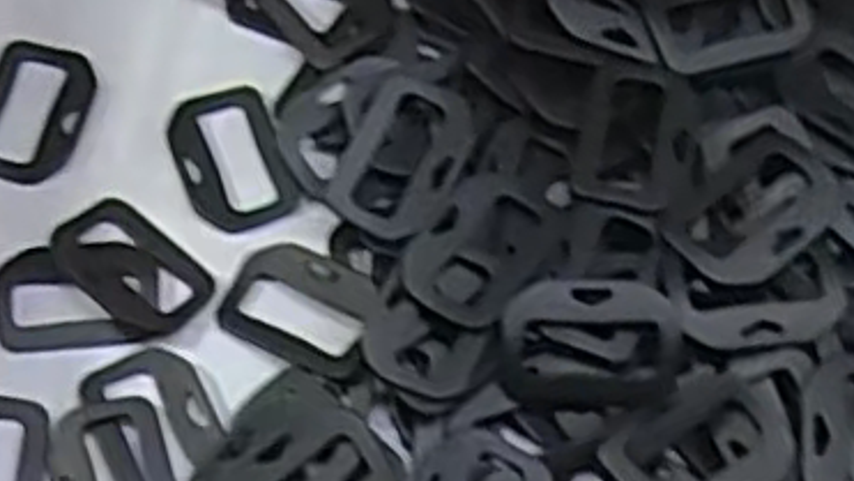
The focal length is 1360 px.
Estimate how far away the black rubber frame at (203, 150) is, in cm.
53.0
